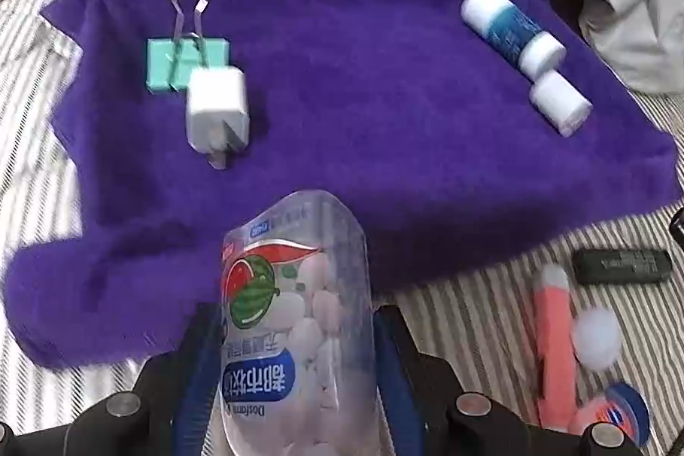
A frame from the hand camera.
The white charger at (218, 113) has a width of 1.1 in.
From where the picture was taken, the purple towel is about 9.8 in away.
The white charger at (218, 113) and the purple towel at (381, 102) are 3.9 in apart.
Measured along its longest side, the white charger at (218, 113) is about 1.8 in.
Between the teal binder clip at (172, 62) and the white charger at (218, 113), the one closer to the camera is the white charger.
